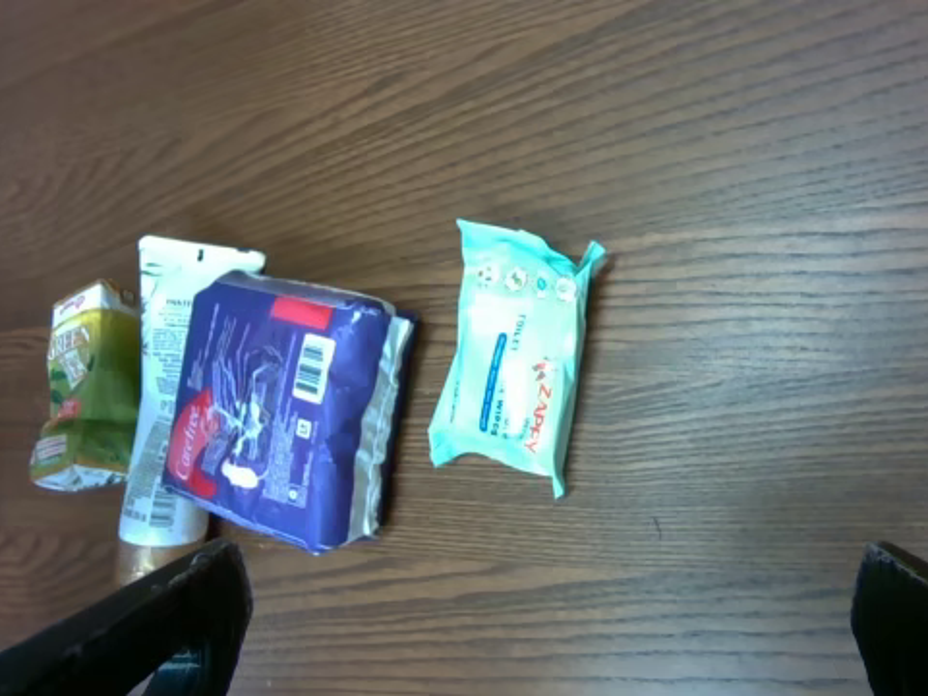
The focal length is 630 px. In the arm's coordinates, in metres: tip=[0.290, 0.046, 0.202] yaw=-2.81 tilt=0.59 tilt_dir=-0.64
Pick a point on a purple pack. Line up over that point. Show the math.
Purple pack: at (292, 377)
Going straight down, the gripper lands at: (710, 440)
Error right in the image ≈ -0.199 m
Error up in the image ≈ 0.028 m
Image right, in the arm's axes = (cos(yaw), sin(yaw)) = (cos(-2.81), sin(-2.81)) = (-0.946, -0.326)
Image up, in the arm's axes = (-sin(yaw), cos(yaw)) = (0.326, -0.946)
Move = error right × image right + error up × image up = -0.199 × (-0.946, -0.326) + 0.028 × (0.326, -0.946) = (0.197, 0.038) m
New position = tip + move = (0.290, 0.046) + (0.197, 0.038) = (0.487, 0.084) m
Distance to move = √(0.197² + 0.038²) = 0.201 m
Lined up to begin with (within 0.02 m)? 0.201 ≥ 0.02, so no
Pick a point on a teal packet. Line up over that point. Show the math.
Teal packet: at (503, 414)
Going straight down, the gripper lands at: (710, 440)
Error right in the image ≈ -0.094 m
Error up in the image ≈ 0.011 m
Image right, in the arm's axes = (cos(yaw), sin(yaw)) = (cos(-2.81), sin(-2.81)) = (-0.946, -0.326)
Image up, in the arm's axes = (-sin(yaw), cos(yaw)) = (0.326, -0.946)
Move = error right × image right + error up × image up = -0.094 × (-0.946, -0.326) + 0.011 × (0.326, -0.946) = (0.093, 0.020) m
New position = tip + move = (0.290, 0.046) + (0.093, 0.020) = (0.383, 0.066) m
Distance to move = √(0.093² + 0.020²) = 0.095 m
Lined up to begin with (within 0.02 m)? 0.095 ≥ 0.02, so no
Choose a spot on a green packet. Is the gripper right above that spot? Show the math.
Green packet: at (82, 451)
Going straight down, the gripper lands at: (710, 440)
Error right in the image ≈ -0.369 m
Error up in the image ≈ -0.017 m
Image right, in the arm's axes = (cos(yaw), sin(yaw)) = (cos(-2.81), sin(-2.81)) = (-0.946, -0.326)
Image up, in the arm's axes = (-sin(yaw), cos(yaw)) = (0.326, -0.946)
Move = error right × image right + error up × image up = -0.369 × (-0.946, -0.326) + (-0.017) × (0.326, -0.946) = (0.344, 0.136) m
New position = tip + move = (0.290, 0.046) + (0.344, 0.136) = (0.634, 0.182) m
Distance to move = √(0.344² + 0.136²) = 0.370 m
Lined up (within 0.02 m)? 0.370 ≥ 0.02, so no
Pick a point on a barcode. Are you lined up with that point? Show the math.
Barcode: at (318, 347)
Going straight down, the gripper lands at: (710, 440)
Error right in the image ≈ -0.184 m
Error up in the image ≈ 0.044 m
Image right, in the arm's axes = (cos(yaw), sin(yaw)) = (cos(-2.81), sin(-2.81)) = (-0.946, -0.326)
Image up, in the arm's axes = (-sin(yaw), cos(yaw)) = (0.326, -0.946)
Move = error right × image right + error up × image up = -0.184 × (-0.946, -0.326) + 0.044 × (0.326, -0.946) = (0.188, 0.018) m
New position = tip + move = (0.290, 0.046) + (0.188, 0.018) = (0.478, 0.064) m
Distance to move = √(0.188² + 0.018²) = 0.189 m
Lined up (within 0.02 m)? 0.189 ≥ 0.02, so no
